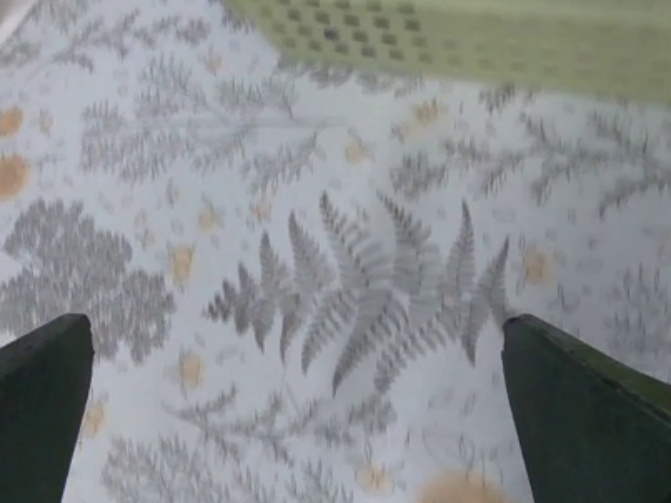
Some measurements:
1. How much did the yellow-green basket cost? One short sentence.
The photo can't tell me its price.
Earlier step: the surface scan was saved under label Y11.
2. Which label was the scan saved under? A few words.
Label Y11
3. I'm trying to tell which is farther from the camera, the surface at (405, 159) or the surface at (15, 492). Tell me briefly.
That's the surface at (405, 159).
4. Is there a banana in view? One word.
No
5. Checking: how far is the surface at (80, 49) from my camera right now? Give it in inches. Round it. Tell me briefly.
It's roughly 18 inches from the lens.
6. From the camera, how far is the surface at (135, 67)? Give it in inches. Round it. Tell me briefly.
It's about 17 inches away.
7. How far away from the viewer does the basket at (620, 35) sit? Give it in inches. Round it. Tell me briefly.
I'd estimate 11 inches.
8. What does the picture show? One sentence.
Two dark gripper fingers reach over a pale surface patterned with grey ferns and orange spots, with part of a yellow-green container with holes at the top.
